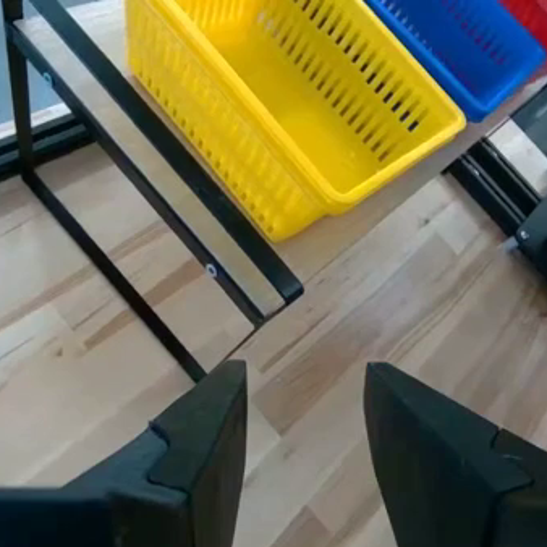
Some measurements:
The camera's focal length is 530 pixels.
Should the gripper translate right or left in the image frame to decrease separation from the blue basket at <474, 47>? Right.
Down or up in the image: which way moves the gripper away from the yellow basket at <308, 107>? Down.
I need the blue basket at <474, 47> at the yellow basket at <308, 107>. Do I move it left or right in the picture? Left.
